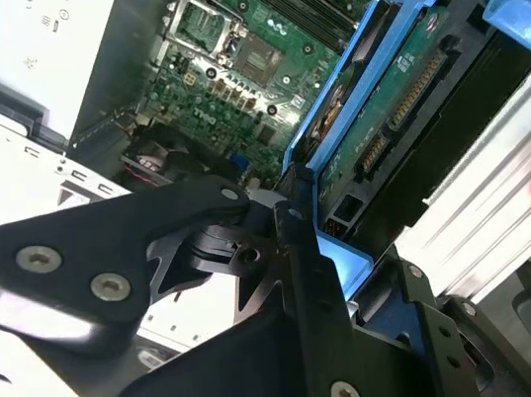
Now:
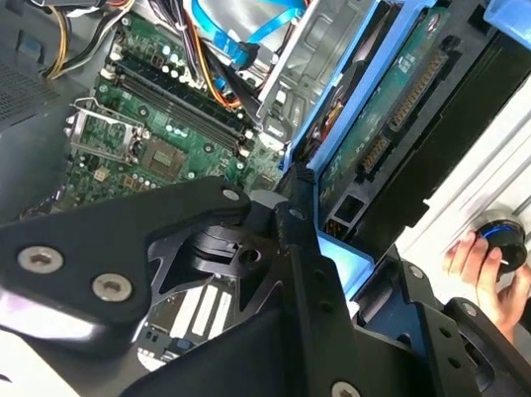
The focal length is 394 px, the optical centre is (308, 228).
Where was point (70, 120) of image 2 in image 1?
[171, 7]
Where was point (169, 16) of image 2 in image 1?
out of view
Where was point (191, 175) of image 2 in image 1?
[286, 80]
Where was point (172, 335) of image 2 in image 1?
hidden
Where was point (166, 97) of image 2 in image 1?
out of view
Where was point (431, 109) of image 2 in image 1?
moved
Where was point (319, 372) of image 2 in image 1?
on the gripper
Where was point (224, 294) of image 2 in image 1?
hidden
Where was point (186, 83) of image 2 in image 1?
out of view
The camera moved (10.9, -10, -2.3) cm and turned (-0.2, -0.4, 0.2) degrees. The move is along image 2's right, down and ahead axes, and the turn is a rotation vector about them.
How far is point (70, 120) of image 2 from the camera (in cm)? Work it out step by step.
Same point in image 1: (171, 7)
Lens distortion: small
Without the rotation = (171, 7) rotated by (0.2, 0.4, -0.2) degrees = (173, 6)
Parallax in y = 6 - 120 = -114 px
Pixels from centre = 6 - 228 = -222 px
Depth = (focal length · move down - pixels from centre · move ahead) / parallax = (394 · (-10) - (-222) · (-2.3)) / (-114) = (-3940 - 510.6) / (-114) = -4450.6 / (-114) = 39.0 cm
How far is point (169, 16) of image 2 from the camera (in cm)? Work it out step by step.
Same point in image 1: out of view, so can't triangulate
Depth ≈ 31.2 cm
